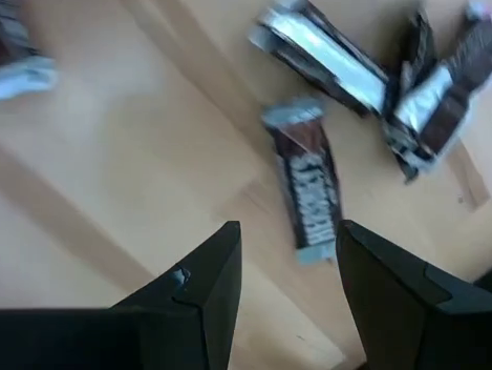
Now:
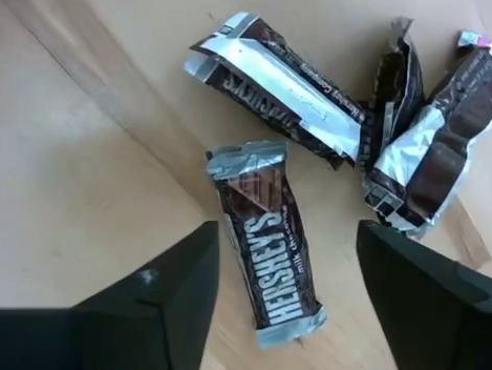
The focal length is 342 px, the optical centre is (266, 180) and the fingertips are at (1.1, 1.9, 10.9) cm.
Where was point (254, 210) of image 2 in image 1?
[298, 151]
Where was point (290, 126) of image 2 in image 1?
[328, 85]
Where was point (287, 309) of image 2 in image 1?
[322, 233]
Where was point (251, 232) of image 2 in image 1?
[295, 168]
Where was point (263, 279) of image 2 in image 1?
[304, 207]
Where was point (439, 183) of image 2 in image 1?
[445, 128]
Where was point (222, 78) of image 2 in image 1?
[280, 48]
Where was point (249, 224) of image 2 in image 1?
[294, 162]
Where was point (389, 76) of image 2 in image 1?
[407, 42]
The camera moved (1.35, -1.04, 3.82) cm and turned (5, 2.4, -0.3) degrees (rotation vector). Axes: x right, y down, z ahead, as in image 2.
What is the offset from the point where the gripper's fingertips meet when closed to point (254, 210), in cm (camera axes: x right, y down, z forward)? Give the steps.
Same point in image 1: (298, 151)
Lens distortion: small
Without the rotation = (298, 151) rotated by (-5, -2.4, 0.3) degrees = (284, 181)
Parallax in x = 284 - 254 = 30 px
Pixels from centre = 284 - 266 = 18 px
Depth = (focal length × move right - pixels from centre × move ahead) / parallax = (342 × 1.35 - 18 × 3.82) / 30 = (461.7 - 68.76) / 30 = 392.94 / 30 = 13.1 cm
Right of the camera = (x - centre x) × depth / focal length = (254 - 266) × 13.1 / 342 = -0.5 cm
Down from the camera = (y - centre y) × depth / focal length = (210 - 180) × 13.1 / 342 = 1.1 cm
Offset = (right, down, depth) - fingertips = (-0.5, 1.1, 13.1) - (1.1, 1.9, 10.9) = (-1.6, -0.8, 2.2) cm
Between the fingers? no
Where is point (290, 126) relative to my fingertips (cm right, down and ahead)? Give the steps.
Same point in image 1: (328, 85)
Lens distortion: small
Without the rotation = (328, 85) rotated by (-5, -2.4, 0.3) degrees = (313, 117)
Parallax in x = 313 - 290 = 23 px
Pixels from centre = 313 - 266 = 47 px
Depth = (focal length × move right - pixels from centre × move ahead) / parallax = (342 × 1.35 - 47 × 3.82) / 23 = (461.7 - 179.54) / 23 = 282.16 / 23 = 12.3 cm
Right of the camera = (x - centre x) × depth / focal length = (290 - 266) × 12.3 / 342 = 0.9 cm
Down from the camera = (y - centre y) × depth / focal length = (126 - 180) × 12.3 / 342 = -1.9 cm
Offset = (right, down, depth) - fingertips = (0.9, -1.9, 12.3) - (1.1, 1.9, 10.9) = (-0.2, -3.8, 1.4) cm
Between the fingers? no
